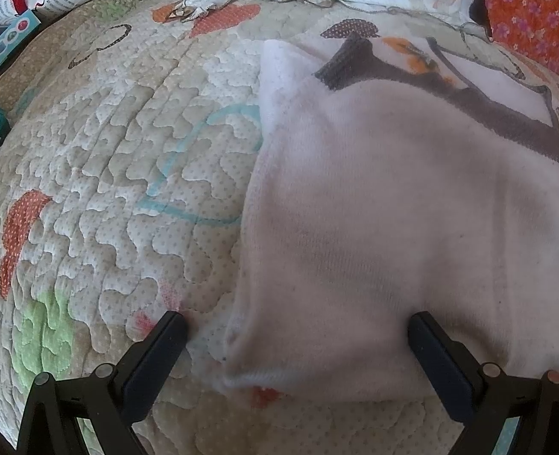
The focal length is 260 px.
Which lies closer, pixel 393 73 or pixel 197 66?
pixel 393 73

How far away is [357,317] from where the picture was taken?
0.301 feet

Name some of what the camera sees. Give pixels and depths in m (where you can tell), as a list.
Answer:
- grey ribbed band (514, 120)
- white bag (10, 14)
- small pale pink knit sweater (408, 223): 0.101 m
- quilted bedspread (109, 163): 0.153 m

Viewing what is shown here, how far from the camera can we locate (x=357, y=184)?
0.107 metres

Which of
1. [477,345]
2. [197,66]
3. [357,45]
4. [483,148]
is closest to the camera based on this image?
[477,345]

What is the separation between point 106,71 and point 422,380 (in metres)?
0.366

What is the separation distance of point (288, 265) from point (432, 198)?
0.234 ft

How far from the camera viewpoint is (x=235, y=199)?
0.445 feet

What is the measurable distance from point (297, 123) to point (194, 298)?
0.312 ft

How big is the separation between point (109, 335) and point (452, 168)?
0.188 meters

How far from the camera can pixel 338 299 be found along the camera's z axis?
94mm

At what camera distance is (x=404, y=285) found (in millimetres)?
95

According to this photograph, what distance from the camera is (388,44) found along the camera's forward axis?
0.188 meters

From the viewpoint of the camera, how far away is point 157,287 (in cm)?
11.4

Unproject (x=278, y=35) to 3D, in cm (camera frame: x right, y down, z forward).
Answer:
(-0.5, -18.9, 20.9)

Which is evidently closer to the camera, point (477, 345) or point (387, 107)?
point (477, 345)

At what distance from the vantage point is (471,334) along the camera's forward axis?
84 mm

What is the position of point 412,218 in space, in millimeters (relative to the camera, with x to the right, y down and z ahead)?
(56, -4, 102)
